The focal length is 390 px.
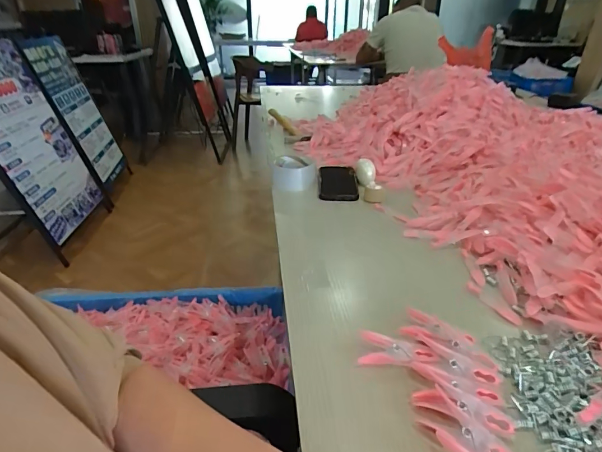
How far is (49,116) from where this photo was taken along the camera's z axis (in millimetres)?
1851

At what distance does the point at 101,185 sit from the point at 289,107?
1.208 meters

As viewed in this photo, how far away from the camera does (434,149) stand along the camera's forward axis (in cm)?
82.2

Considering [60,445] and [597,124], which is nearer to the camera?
[60,445]

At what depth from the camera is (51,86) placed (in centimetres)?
199.8

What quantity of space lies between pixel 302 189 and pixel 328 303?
12.49 inches

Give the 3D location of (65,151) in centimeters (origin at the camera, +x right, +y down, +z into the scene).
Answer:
(-112.0, -35.3, 186.1)

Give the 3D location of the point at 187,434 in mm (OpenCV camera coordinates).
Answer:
(-83, 153, 287)

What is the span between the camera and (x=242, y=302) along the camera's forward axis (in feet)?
3.308

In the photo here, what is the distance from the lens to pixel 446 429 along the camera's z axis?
0.314 m

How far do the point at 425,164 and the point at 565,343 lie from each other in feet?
1.570

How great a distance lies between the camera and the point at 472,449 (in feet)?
0.982

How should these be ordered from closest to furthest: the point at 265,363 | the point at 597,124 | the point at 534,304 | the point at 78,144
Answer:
the point at 534,304
the point at 265,363
the point at 597,124
the point at 78,144

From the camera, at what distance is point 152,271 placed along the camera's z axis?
5.640 feet

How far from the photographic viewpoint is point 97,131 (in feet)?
7.147

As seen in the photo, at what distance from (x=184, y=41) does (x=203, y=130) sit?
555 mm

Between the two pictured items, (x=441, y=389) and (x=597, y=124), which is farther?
(x=597, y=124)

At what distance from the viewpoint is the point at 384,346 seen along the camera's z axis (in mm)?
389

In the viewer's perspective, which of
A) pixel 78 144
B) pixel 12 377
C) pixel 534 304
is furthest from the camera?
pixel 78 144

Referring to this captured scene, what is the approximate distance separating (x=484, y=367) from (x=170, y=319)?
695mm

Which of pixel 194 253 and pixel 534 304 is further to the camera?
pixel 194 253

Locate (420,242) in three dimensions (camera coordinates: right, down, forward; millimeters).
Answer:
(179, 25, 587)

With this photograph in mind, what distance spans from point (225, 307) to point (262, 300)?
10.0cm
